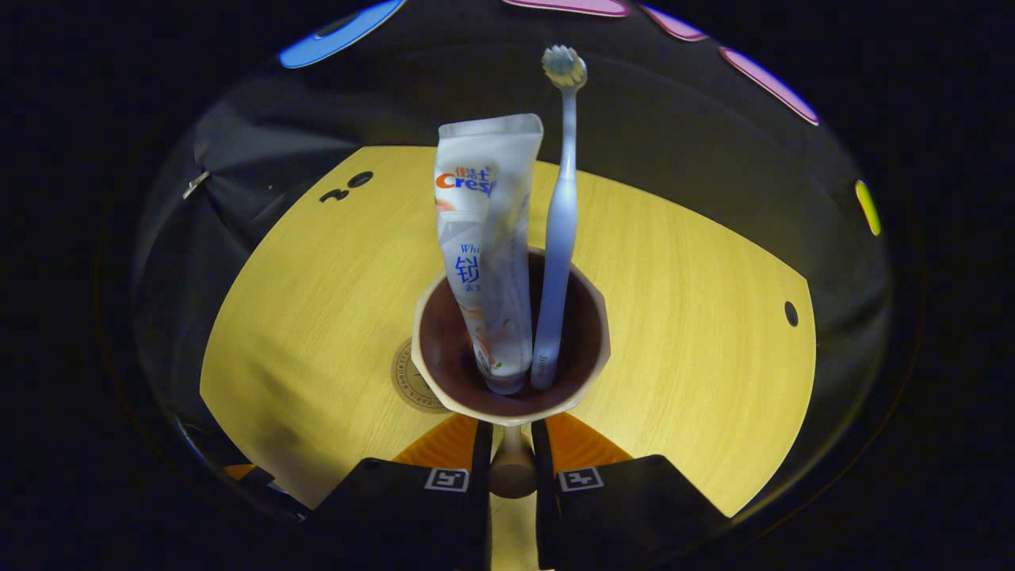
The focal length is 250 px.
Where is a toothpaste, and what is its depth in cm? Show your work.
Pixel: (487, 262)
Edges: (441, 250), (527, 254)
Apparent span = √((527 - 441)² + (254 - 250)²) = 86 px
Actual span ≈ 3.1 cm
Depth = focal length × actual span / apparent span = 250 × 3.1 / 86 = 9.0 cm
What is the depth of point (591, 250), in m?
0.30
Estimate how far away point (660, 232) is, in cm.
31.4
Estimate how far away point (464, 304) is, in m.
0.10
